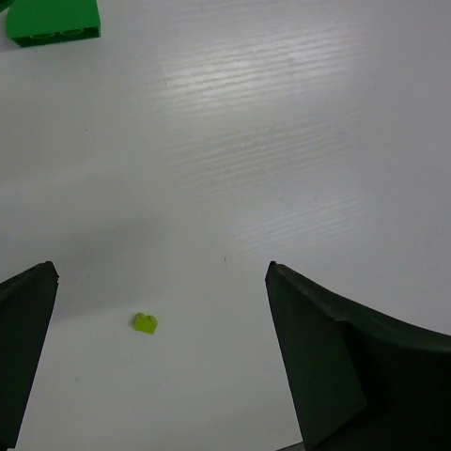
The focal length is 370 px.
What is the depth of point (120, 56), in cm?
22.1
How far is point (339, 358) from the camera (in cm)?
8.6
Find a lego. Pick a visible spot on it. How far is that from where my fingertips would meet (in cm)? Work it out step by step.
Where the fingertips would meet: at (159, 271), depth ≈ 14.9 cm
Lego: at (36, 23), depth ≈ 18.3 cm
Forward = object depth − fingertip depth = 18.3 − 14.9 = 3.4 cm
Right of the fingertips ≈ -6.4 cm
Down from the fingertips ≈ -12.0 cm
Total distance = √(forward² + right² + down²) = √(3.4² + (-6.4)² + (-12.0)²) = 14.0 cm
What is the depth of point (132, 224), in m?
0.254
